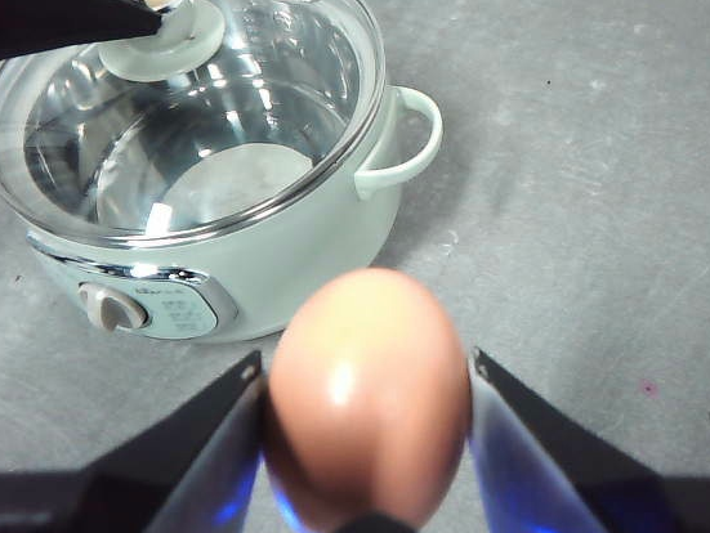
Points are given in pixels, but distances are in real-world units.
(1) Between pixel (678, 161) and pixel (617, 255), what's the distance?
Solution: 0.103 meters
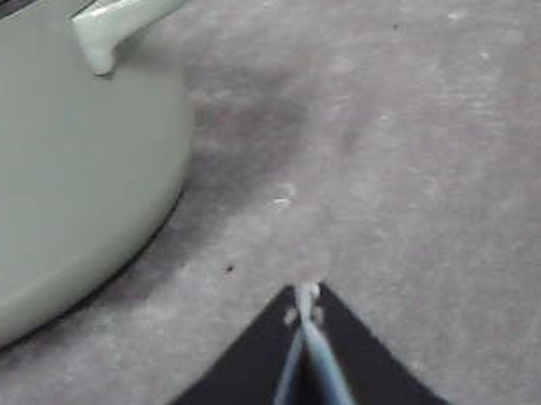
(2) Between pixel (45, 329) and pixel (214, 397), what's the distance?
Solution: 0.270 meters
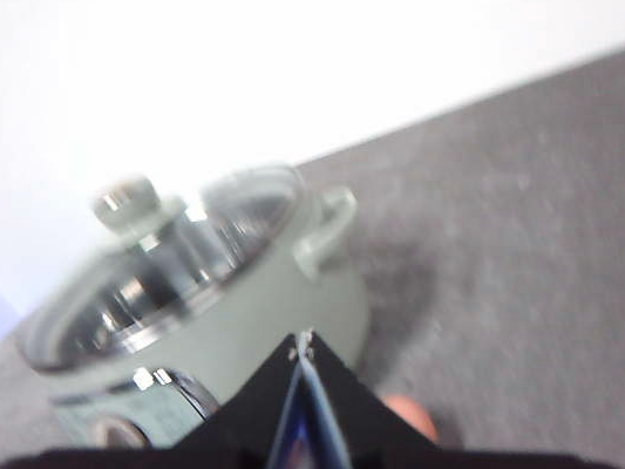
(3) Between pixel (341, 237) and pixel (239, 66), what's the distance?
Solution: 0.607 meters
